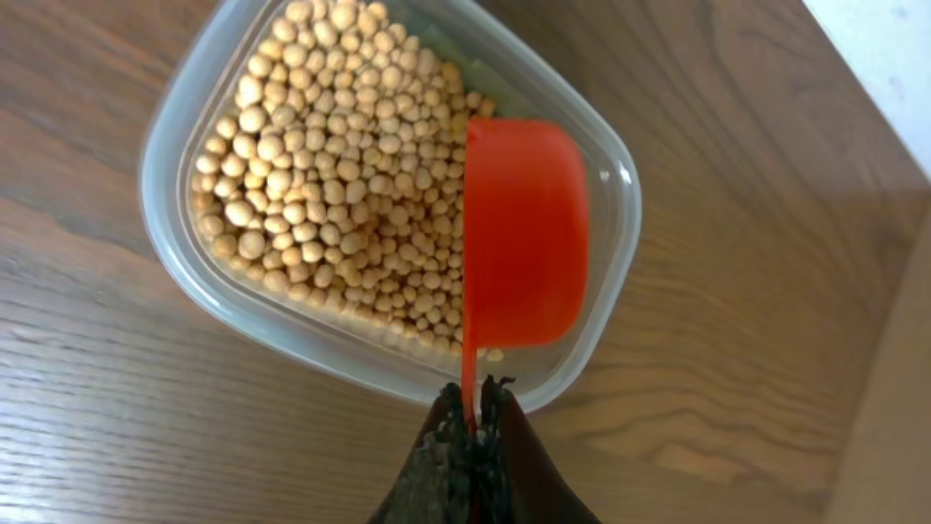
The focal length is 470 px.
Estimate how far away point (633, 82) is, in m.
0.281
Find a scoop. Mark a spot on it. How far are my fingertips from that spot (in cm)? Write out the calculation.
Where the fingertips would meet: at (459, 432), depth ≈ 9.5 cm
Scoop: at (525, 194), depth ≈ 10.3 cm
Ahead = object depth - fingertip depth = 10.3 - 9.5 = 0.8 cm
Right of the fingertips ≈ 1.4 cm
Down from the fingertips ≈ -4.9 cm
Total distance = √(ahead² + right² + down²) = √(0.8² + 1.4² + (-4.9)²) = 5.2 cm
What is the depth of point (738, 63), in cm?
32.7
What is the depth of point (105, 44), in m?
0.161
